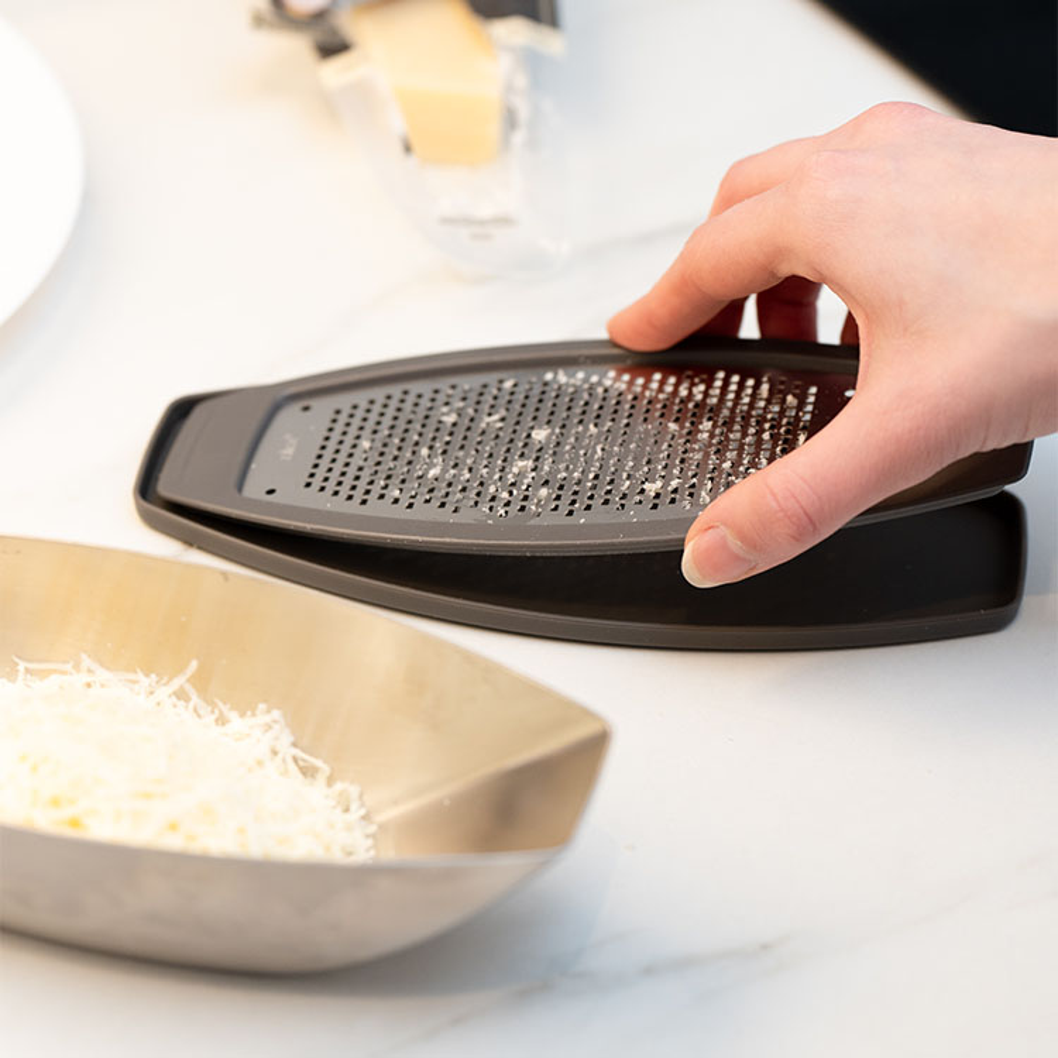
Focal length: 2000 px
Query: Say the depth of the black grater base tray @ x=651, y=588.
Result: 45.7 cm.
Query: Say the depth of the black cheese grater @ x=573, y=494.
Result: 44.8 cm.
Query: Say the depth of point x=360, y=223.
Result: 58.3 cm.
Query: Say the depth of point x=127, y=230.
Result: 58.2 cm.
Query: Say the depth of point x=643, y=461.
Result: 45.3 cm.
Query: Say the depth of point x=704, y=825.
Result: 41.7 cm.
